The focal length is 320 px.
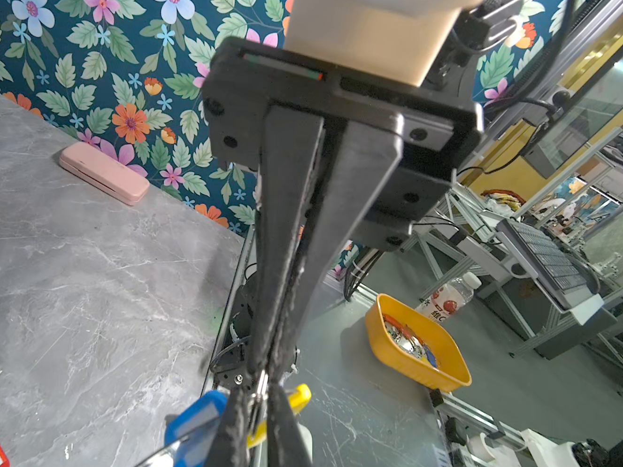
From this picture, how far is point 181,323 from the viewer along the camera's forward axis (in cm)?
48.9

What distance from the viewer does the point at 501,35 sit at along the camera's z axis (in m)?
0.215

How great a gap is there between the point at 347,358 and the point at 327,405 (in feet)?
0.420

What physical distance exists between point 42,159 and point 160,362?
0.433m

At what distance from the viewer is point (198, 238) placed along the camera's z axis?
64.4cm

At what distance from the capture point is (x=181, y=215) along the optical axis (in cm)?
66.0

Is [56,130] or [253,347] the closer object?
[253,347]

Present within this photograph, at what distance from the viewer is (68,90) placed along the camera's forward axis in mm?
622

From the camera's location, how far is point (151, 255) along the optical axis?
538 mm

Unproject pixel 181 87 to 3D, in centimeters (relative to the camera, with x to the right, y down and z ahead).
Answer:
(-27.9, -29.4, 63.2)

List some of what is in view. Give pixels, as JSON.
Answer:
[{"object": "blue-tagged key", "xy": [195, 425]}]

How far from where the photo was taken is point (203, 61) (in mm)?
609

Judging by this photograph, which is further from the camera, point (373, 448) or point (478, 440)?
point (478, 440)

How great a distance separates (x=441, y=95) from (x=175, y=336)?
0.475m

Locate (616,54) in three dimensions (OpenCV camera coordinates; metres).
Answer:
(0.398, -0.225, 0.488)

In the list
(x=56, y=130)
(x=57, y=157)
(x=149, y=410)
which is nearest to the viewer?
(x=149, y=410)

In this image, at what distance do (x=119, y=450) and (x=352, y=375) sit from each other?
43.6 cm

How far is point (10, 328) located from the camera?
33.2cm
